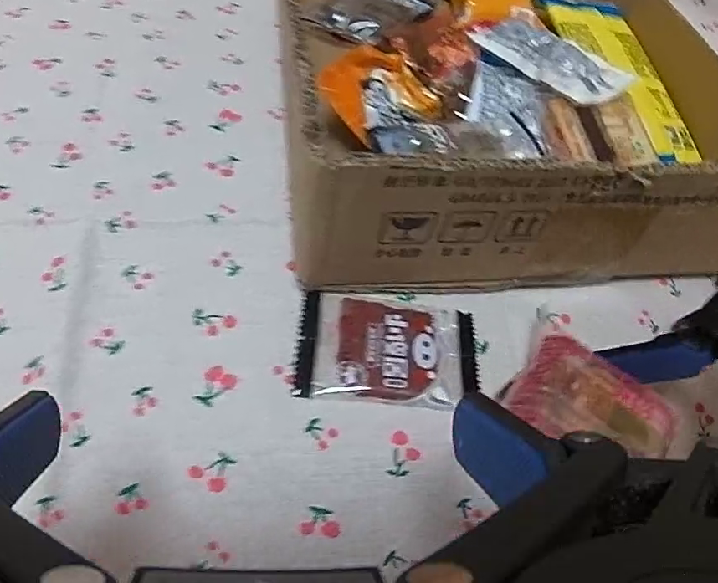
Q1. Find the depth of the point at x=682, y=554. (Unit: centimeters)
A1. 6.5

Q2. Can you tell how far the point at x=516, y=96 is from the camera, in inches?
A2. 12.6

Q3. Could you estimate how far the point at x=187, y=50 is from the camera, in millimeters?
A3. 345

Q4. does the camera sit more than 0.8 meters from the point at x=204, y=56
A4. No.

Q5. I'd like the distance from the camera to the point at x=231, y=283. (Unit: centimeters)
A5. 25.9

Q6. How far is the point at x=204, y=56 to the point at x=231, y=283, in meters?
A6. 0.164

